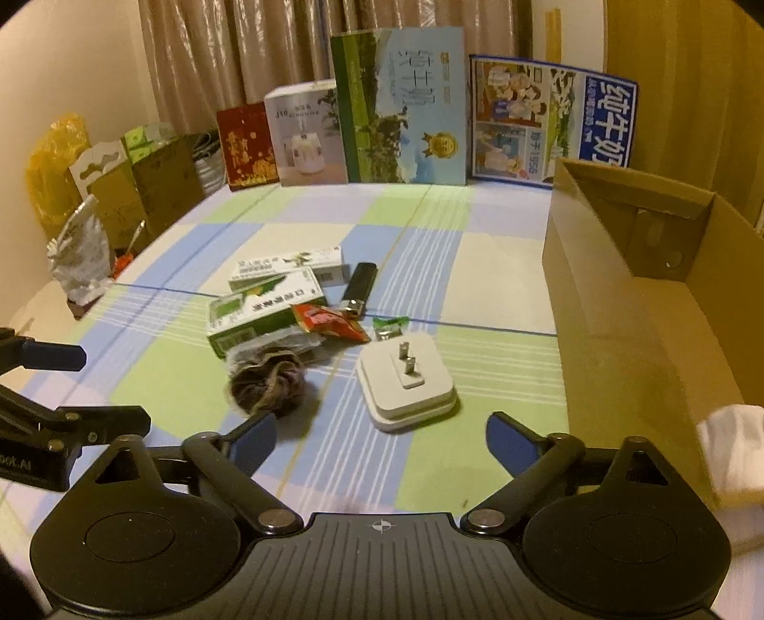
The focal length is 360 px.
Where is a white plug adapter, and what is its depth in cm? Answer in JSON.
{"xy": [407, 384], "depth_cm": 23.6}
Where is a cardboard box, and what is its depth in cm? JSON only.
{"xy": [261, 308], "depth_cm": 31.3}
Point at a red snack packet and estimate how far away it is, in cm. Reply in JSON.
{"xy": [316, 319], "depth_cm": 29.0}
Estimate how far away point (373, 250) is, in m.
0.425
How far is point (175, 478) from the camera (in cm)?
7.5
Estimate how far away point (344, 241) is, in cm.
44.9
